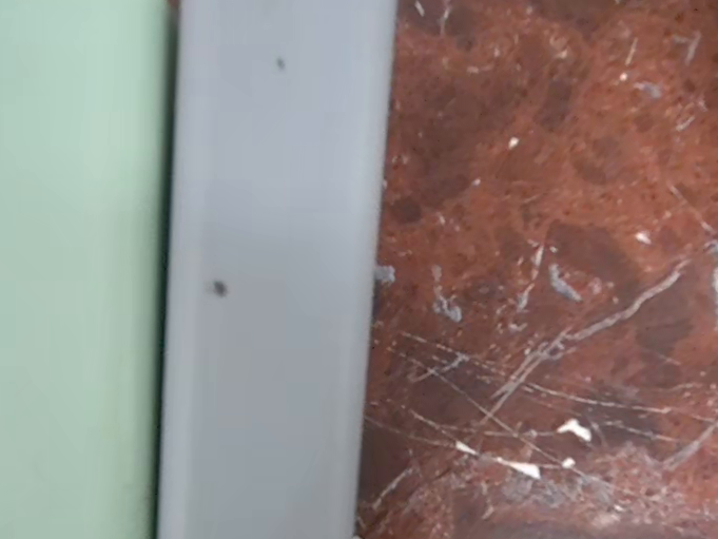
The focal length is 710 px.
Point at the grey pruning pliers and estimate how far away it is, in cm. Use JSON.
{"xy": [271, 397], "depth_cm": 9.0}
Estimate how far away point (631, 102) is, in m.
0.123
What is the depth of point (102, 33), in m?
0.085
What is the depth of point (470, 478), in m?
0.127
